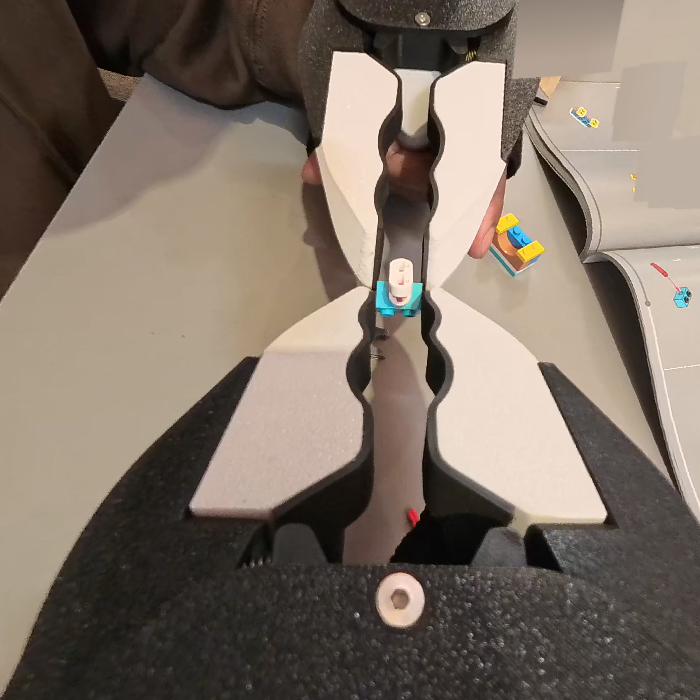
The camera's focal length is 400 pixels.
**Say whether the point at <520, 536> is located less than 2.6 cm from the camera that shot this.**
nope

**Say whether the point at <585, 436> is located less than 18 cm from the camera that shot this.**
yep

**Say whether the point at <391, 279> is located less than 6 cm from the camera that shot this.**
nope

